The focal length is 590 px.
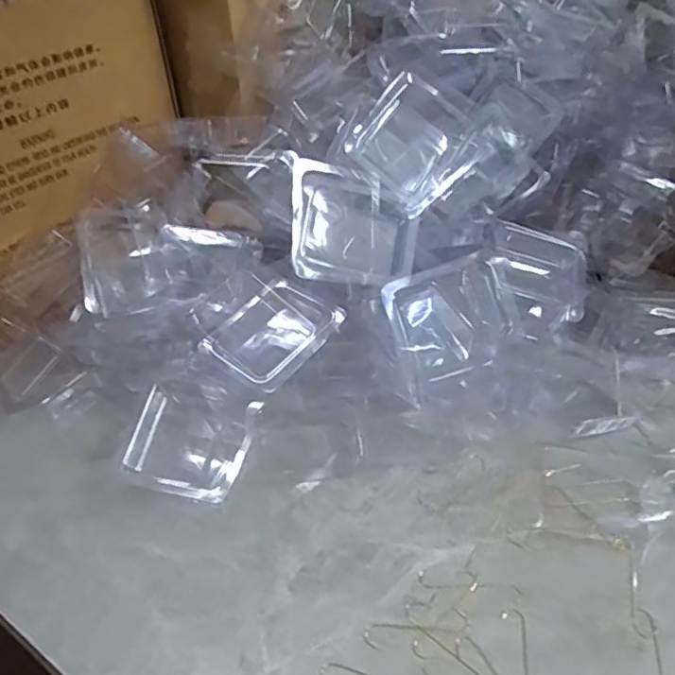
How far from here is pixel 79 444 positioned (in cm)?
48.0

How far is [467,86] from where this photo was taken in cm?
51.8

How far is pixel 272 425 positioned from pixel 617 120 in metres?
0.44

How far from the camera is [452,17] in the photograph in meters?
0.51

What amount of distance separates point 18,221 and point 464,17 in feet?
1.41

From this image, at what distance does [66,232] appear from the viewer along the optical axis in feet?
1.84

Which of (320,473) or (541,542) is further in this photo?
(320,473)

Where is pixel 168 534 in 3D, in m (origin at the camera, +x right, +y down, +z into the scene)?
(-0.118, 0.137, 0.415)

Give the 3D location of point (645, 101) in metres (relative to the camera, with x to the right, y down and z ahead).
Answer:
(0.293, -0.225, 0.567)

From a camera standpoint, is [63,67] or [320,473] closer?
[320,473]

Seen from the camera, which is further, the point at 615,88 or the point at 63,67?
the point at 615,88

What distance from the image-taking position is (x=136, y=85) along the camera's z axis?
0.55 m

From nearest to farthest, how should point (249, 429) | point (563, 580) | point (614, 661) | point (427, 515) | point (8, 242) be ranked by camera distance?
point (614, 661) < point (563, 580) < point (427, 515) < point (249, 429) < point (8, 242)

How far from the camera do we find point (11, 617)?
37.9 cm

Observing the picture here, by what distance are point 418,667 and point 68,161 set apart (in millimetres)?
495

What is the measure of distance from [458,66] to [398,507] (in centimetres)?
37.1

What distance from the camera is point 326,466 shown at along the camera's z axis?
451mm

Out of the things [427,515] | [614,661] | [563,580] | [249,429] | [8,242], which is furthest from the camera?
[8,242]

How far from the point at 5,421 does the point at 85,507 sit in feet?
0.38

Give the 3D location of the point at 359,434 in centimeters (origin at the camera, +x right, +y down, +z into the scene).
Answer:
(1.8, 7.7, 47.0)

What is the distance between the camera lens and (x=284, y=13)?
0.56 metres

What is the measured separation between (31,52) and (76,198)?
0.413 ft

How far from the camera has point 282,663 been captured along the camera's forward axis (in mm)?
347
